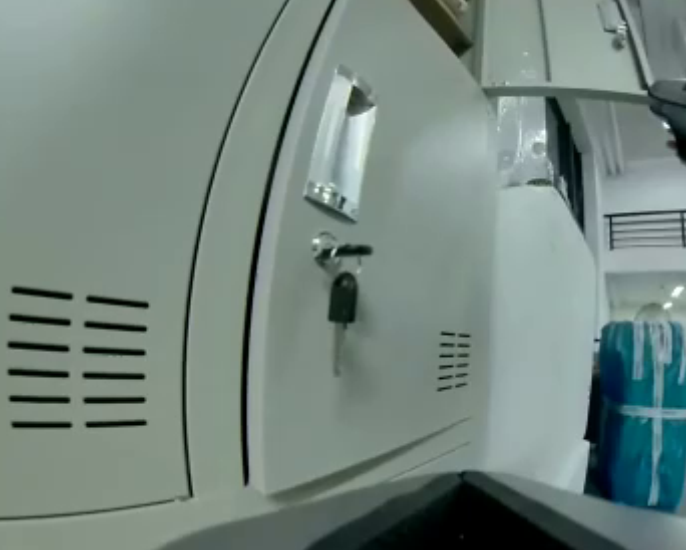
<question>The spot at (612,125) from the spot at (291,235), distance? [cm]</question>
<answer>638.0</answer>
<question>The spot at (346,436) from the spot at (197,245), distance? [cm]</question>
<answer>15.3</answer>
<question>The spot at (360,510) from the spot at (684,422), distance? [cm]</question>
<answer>156.5</answer>
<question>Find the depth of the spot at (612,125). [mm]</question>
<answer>3754</answer>
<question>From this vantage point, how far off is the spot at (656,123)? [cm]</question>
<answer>329.4</answer>
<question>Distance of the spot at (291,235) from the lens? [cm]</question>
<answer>19.1</answer>
